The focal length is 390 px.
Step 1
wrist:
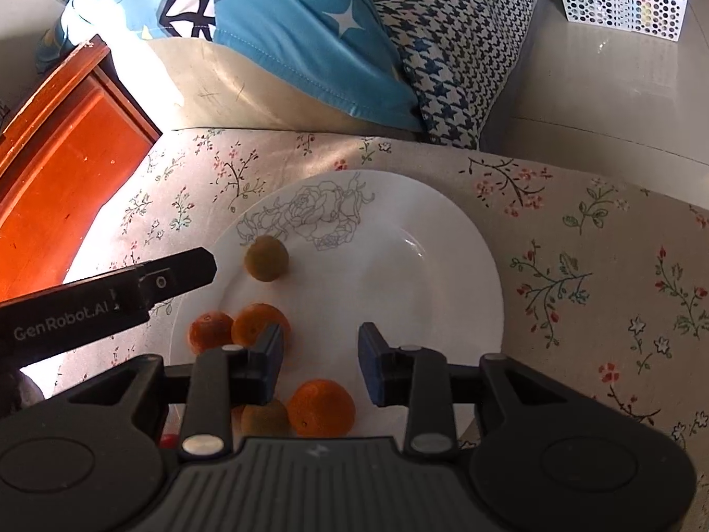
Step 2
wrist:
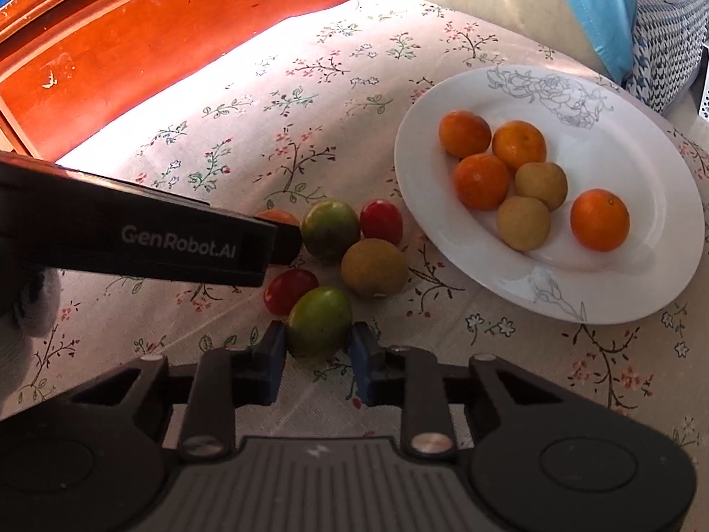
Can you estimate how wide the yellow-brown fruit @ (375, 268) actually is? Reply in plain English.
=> Width-wise, the yellow-brown fruit @ (375, 268) comes in at 1.2 inches.
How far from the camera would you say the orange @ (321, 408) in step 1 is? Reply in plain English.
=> The orange @ (321, 408) in step 1 is at a depth of 6.4 inches.
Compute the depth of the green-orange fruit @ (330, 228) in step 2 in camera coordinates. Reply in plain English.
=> The scene depth at the green-orange fruit @ (330, 228) in step 2 is 7.2 inches.
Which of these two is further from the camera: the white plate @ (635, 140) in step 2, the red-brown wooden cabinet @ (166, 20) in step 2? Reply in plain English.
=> Comparing how far the white plate @ (635, 140) in step 2 and the red-brown wooden cabinet @ (166, 20) in step 2 are from the camera, the farther is the red-brown wooden cabinet.
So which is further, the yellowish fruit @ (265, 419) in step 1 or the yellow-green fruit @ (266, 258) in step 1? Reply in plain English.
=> Comparing the yellowish fruit @ (265, 419) in step 1 with the yellow-green fruit @ (266, 258) in step 1, the object at greater depth is the yellow-green fruit.
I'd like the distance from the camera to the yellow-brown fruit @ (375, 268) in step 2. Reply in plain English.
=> The yellow-brown fruit @ (375, 268) in step 2 appears at a camera distance of 6.6 inches.
